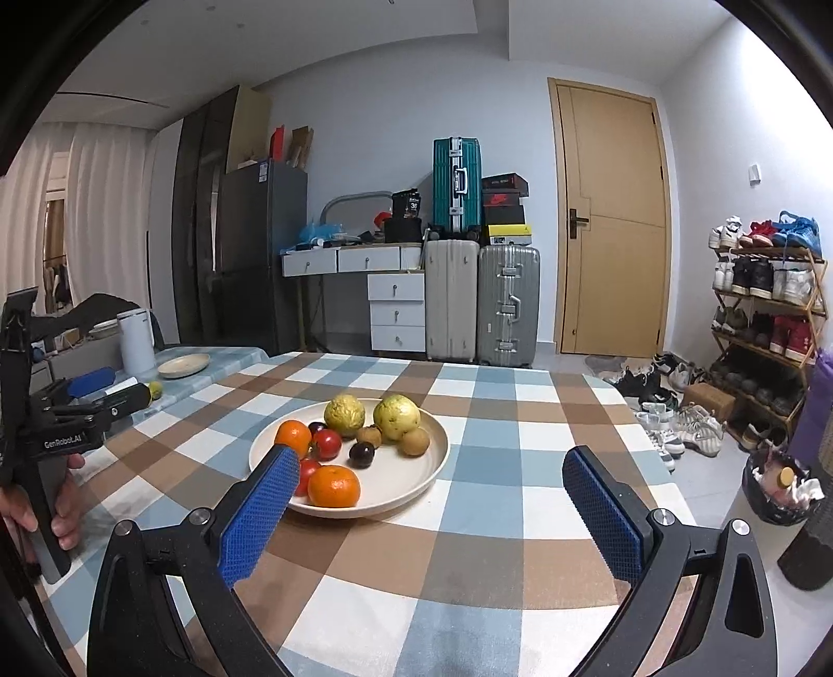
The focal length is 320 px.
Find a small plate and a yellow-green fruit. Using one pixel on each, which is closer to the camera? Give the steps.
Small plate: at (186, 365), depth ≈ 80.1 cm
Yellow-green fruit: at (345, 412), depth ≈ 32.6 cm
Depths: 32.6 < 80.1
Closer to the camera: yellow-green fruit
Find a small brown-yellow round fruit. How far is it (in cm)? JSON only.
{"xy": [415, 442], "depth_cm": 30.6}
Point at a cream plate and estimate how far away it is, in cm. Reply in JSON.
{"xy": [394, 478], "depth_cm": 27.9}
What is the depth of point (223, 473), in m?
0.26
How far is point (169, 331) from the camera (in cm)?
234.9
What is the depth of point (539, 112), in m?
1.73
